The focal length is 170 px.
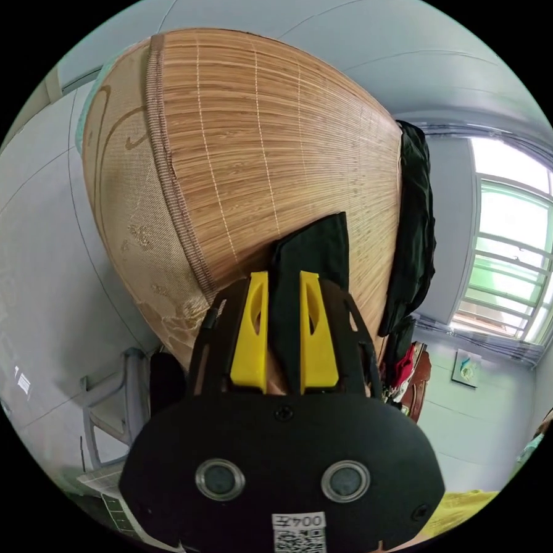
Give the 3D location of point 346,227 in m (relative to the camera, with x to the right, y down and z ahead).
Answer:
(0.137, -0.096, 0.317)

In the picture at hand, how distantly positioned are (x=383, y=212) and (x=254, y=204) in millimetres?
491

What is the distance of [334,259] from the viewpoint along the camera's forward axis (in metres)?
0.300

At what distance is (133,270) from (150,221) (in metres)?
0.084

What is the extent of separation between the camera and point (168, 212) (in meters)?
0.140

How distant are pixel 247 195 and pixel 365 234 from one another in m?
0.349

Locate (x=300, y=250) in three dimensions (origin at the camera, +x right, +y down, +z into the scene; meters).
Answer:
(0.034, -0.038, 0.247)

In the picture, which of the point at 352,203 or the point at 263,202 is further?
the point at 352,203

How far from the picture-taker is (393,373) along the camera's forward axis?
1.135 m

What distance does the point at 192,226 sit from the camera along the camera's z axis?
0.155m

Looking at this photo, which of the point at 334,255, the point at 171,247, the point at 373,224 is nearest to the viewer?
the point at 171,247

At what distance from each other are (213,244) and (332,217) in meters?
0.206

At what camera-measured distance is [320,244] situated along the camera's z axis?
0.885 feet

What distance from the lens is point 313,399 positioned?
1.95 inches

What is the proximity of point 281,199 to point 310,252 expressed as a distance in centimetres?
9.0

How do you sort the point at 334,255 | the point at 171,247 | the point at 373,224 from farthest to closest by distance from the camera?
the point at 373,224 > the point at 334,255 > the point at 171,247

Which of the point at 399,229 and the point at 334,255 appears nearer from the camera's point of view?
the point at 334,255

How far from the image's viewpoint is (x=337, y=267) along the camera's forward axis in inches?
12.25

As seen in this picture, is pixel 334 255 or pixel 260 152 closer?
pixel 260 152

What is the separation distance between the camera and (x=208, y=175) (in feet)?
0.486

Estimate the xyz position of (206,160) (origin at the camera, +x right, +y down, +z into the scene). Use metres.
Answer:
(-0.070, -0.114, 0.141)

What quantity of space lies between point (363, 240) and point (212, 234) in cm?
38.4

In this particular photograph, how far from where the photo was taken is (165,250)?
0.154 m
